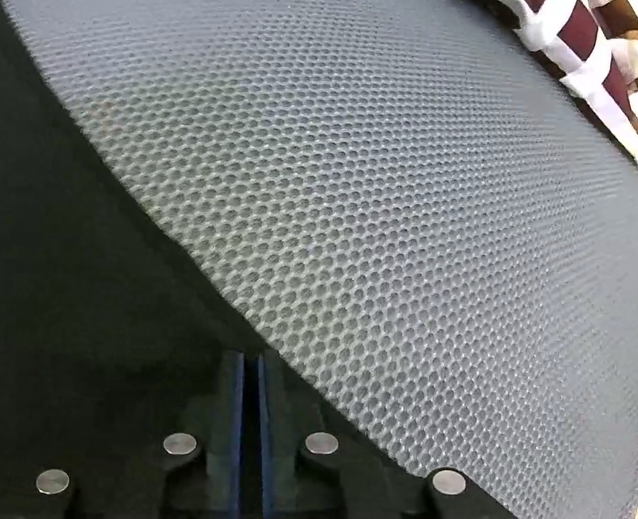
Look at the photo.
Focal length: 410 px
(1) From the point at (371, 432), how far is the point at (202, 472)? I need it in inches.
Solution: Roughly 3.6 in.
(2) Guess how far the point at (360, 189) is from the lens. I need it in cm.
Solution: Somewhere near 18.7 cm.
